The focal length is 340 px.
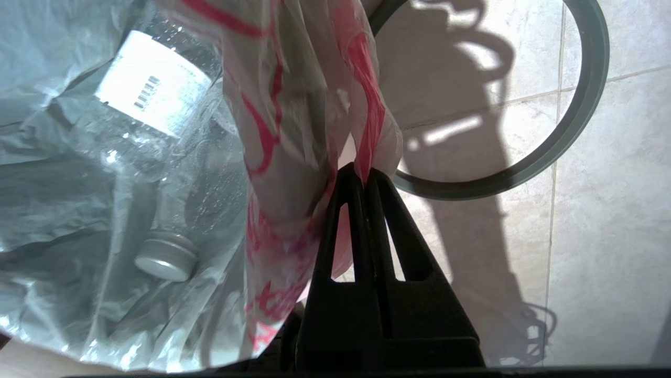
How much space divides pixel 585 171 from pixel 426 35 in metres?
0.256

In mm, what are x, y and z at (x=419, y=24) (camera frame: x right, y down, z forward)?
(84, -165, 335)

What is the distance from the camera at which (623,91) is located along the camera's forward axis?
34.5cm

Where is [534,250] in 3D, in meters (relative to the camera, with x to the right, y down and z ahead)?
(0.286, 0.085, 0.480)

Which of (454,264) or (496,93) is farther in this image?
(454,264)

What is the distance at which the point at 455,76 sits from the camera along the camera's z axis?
0.357 metres

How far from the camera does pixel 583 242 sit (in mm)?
463

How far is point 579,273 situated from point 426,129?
335 mm

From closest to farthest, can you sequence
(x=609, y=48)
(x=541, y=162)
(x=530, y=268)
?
(x=609, y=48)
(x=541, y=162)
(x=530, y=268)

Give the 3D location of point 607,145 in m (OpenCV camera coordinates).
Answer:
(0.311, -0.052, 0.380)

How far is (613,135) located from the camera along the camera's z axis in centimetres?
37.3

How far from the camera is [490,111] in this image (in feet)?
1.225

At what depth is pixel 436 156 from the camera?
0.414m

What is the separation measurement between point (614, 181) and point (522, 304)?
241mm

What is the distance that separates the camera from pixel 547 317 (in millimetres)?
553

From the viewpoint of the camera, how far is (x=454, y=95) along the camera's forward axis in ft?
1.210

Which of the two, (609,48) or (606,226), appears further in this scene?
(606,226)

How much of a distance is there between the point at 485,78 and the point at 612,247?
318 mm

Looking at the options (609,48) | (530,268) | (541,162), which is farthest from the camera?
(530,268)

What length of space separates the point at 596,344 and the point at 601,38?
51.9 cm

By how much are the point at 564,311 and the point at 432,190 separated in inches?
12.93

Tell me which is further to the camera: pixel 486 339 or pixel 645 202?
pixel 486 339

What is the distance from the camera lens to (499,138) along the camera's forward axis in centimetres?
39.0
